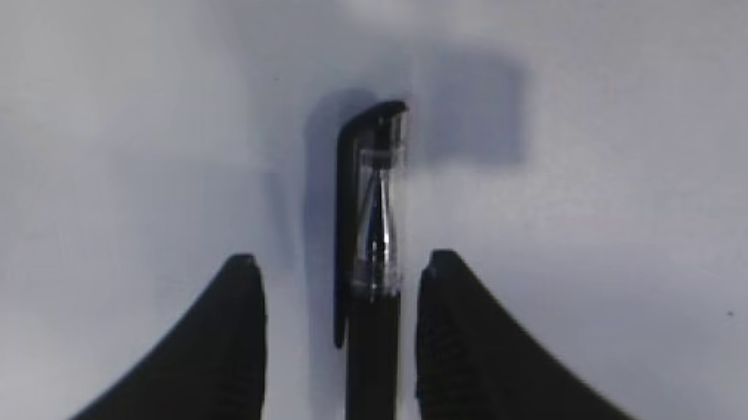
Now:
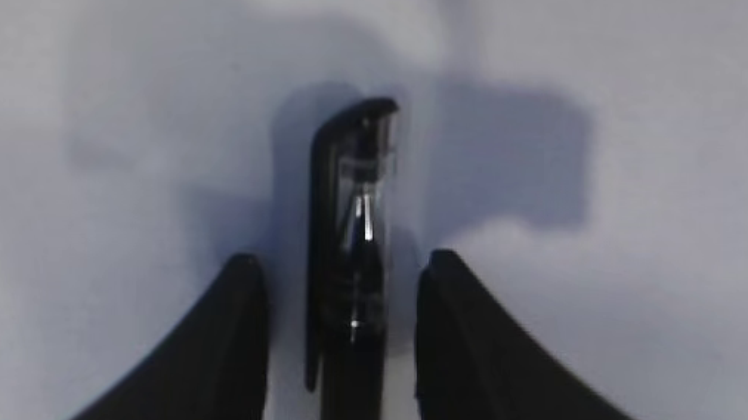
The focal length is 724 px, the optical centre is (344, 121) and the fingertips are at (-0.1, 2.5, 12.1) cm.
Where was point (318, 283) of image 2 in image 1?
[343, 253]
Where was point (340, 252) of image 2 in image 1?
[361, 227]
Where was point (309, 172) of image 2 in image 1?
[336, 161]
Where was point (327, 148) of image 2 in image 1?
[350, 142]
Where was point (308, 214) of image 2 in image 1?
[335, 197]
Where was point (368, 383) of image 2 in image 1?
[386, 339]
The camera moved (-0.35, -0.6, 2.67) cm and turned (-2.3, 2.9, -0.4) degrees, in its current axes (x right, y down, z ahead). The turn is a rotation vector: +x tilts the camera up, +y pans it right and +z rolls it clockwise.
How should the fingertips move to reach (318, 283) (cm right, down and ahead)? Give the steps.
Match in image 1: (343, 253)
Lens distortion: small
With the camera's turn undone = (343, 253) rotated by (2.3, -2.9, 0.4) degrees = (306, 223)
Disparity in y = 223 - 283 = -60 px
Pixels from centre = 223 - 121 = 102 px
Depth = (focal length * move down - pixels from centre * move ahead) / disparity = (724 * (-0.6) - 102 * 2.67) / (-60) = (-434.4 - 272.34) / (-60) = -706.74 / (-60) = 11.8 cm
Right of the camera = (x - centre x) * depth / focal length = (318 - 344) * 11.8 / 724 = -0.4 cm
Down from the camera = (y - centre y) * depth / focal length = (283 - 121) * 11.8 / 724 = 2.6 cm
From the fingertips = (right, down, depth) - fingertips = (-0.4, 2.6, 11.8) - (-0.1, 2.5, 12.1) = (-0.3, 0.1, -0.3) cm
Would closing now pinch that exact spot? yes
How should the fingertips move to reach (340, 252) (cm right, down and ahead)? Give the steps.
Match in image 1: (361, 227)
Lens distortion: small
With the camera's turn undone = (361, 227) rotated by (2.3, -2.9, 0.4) degrees = (324, 197)
Disparity in y = 197 - 252 = -55 px
Pixels from centre = 197 - 121 = 76 px
Depth = (focal length * move down - pixels from centre * move ahead) / disparity = (724 * (-0.6) - 76 * 2.67) / (-55) = (-434.4 - 202.92) / (-55) = -637.32 / (-55) = 11.6 cm
Right of the camera = (x - centre x) * depth / focal length = (340 - 344) * 11.6 / 724 = -0.1 cm
Down from the camera = (y - centre y) * depth / focal length = (252 - 121) * 11.6 / 724 = 2.1 cm
From the fingertips = (right, down, depth) - fingertips = (-0.1, 2.1, 11.6) - (-0.1, 2.5, 12.1) = (0.0, -0.4, -0.5) cm
Would closing now pinch that exact spot? yes
